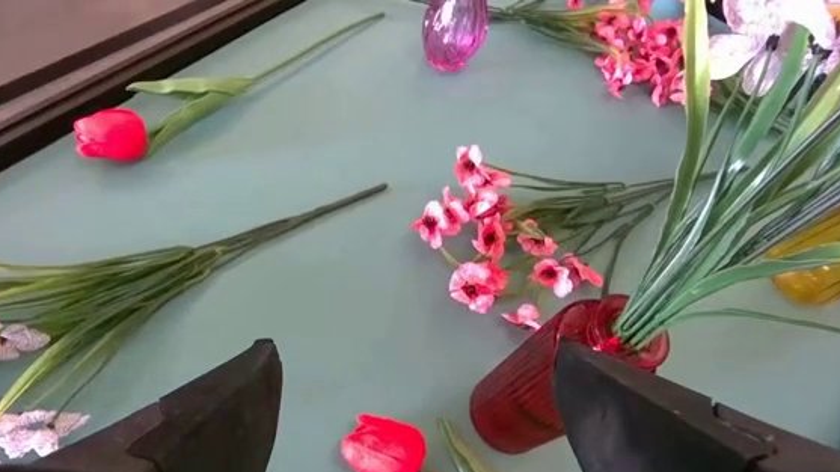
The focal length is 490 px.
sideways alignment to the green stem located at (x=306, y=52) = 7.8cm to the left.
Aim at the green stem located at (x=306, y=52) image vertical direction = Up.
forward gap from the gripper tips along the tool axis to the green stem located at (x=306, y=52) = 41.0cm.
